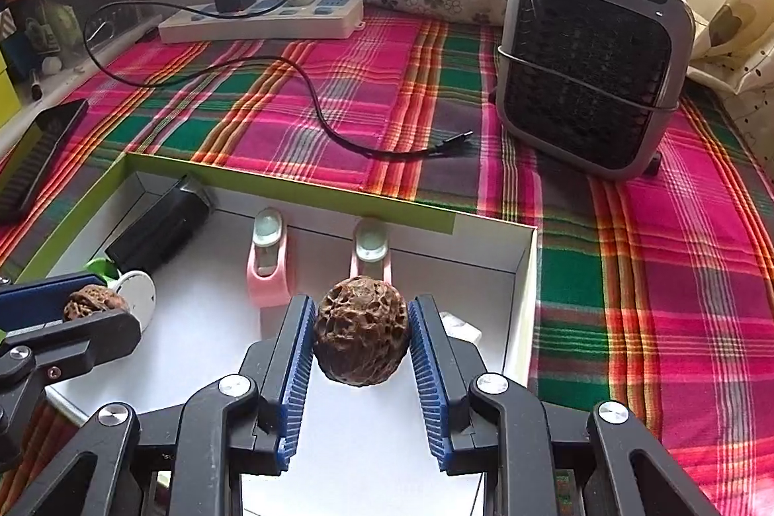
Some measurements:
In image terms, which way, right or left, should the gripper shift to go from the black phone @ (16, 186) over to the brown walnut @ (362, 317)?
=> right
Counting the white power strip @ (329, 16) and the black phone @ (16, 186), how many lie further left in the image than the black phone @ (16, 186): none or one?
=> none
